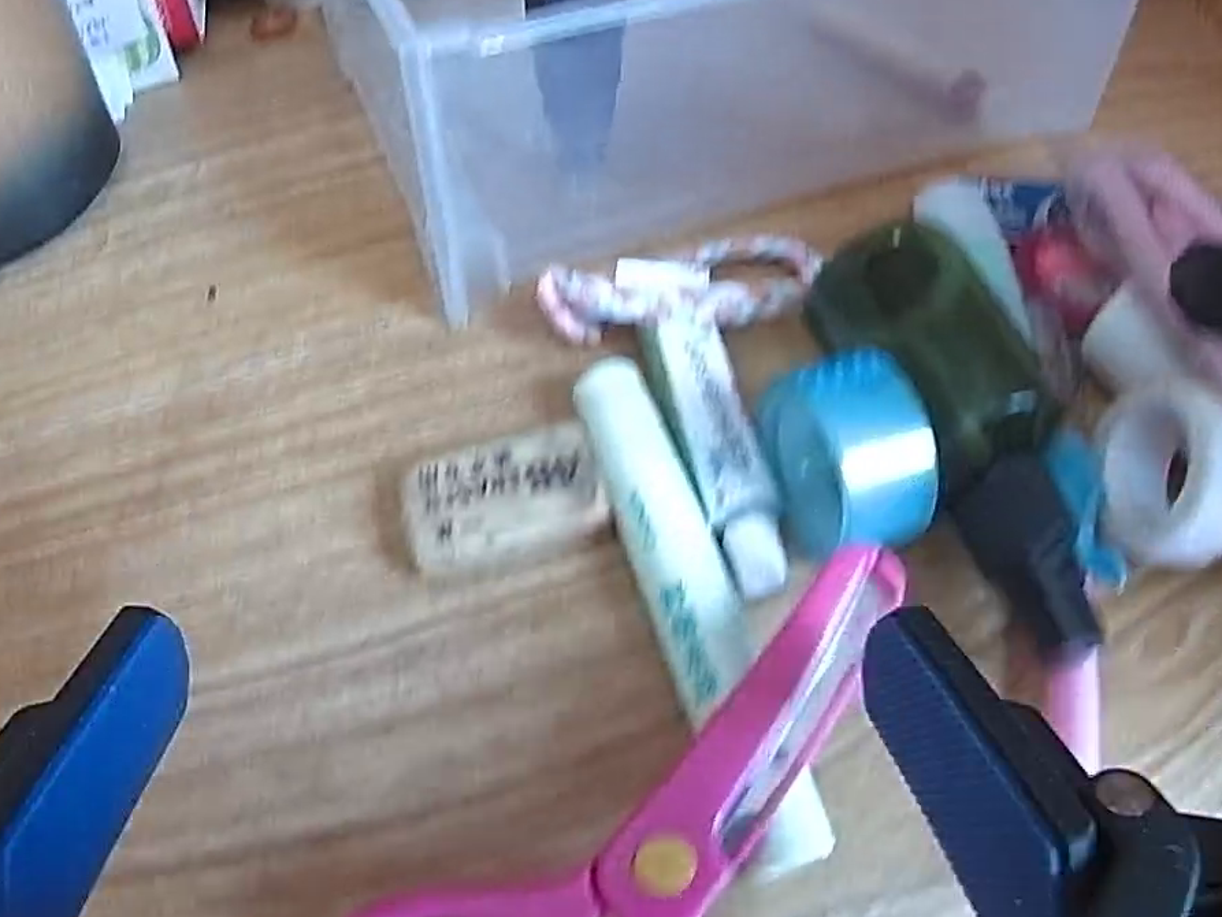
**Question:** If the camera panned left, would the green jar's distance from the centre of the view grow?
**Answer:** Yes.

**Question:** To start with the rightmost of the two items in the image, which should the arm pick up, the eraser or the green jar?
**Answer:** The green jar.

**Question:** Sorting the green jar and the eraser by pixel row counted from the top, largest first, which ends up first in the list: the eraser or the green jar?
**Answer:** The eraser.

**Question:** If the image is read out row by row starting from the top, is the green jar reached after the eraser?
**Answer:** No.

